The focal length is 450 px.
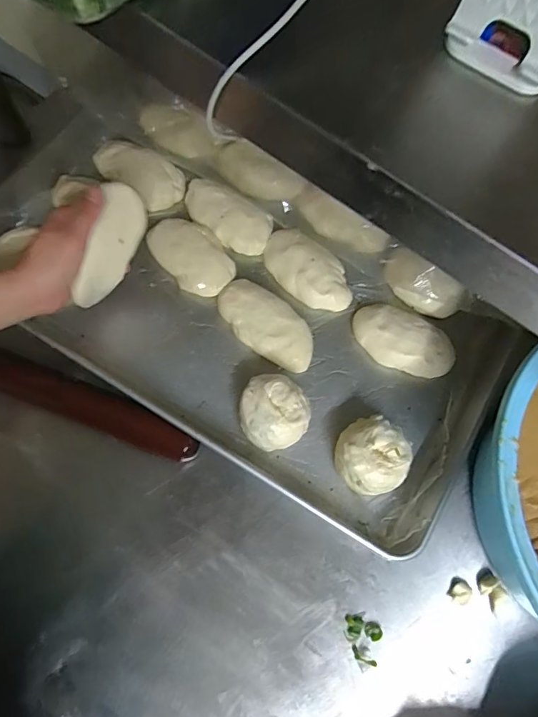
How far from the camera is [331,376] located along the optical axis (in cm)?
53.0

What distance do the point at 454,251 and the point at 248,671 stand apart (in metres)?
0.411

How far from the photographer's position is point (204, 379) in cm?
51.1

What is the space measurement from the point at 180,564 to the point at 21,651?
0.170 m

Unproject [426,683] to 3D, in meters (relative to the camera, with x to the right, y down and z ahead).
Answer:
(0.153, 0.318, 0.421)

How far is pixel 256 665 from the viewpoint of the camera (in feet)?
1.361

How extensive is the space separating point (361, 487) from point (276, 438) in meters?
0.099

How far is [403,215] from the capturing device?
0.272m

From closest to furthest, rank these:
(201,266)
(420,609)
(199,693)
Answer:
1. (199,693)
2. (420,609)
3. (201,266)

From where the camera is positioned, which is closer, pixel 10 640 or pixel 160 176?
pixel 10 640

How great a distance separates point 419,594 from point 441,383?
23.3cm

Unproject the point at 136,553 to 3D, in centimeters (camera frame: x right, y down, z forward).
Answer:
(-13.4, 19.9, 43.9)

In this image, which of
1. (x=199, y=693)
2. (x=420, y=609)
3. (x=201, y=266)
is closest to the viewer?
(x=199, y=693)

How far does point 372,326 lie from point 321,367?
0.248ft

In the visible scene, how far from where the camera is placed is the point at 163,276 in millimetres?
553

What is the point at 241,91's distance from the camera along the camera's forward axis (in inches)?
11.33

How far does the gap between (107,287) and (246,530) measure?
0.298m

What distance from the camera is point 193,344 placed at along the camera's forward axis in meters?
0.526

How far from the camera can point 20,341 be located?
46.2 centimetres

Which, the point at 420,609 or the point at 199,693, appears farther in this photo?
the point at 420,609

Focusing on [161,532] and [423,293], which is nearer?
[161,532]

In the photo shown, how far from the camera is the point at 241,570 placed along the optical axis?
44.1 centimetres

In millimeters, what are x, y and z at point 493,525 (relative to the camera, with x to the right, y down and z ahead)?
(236, 177, 469)
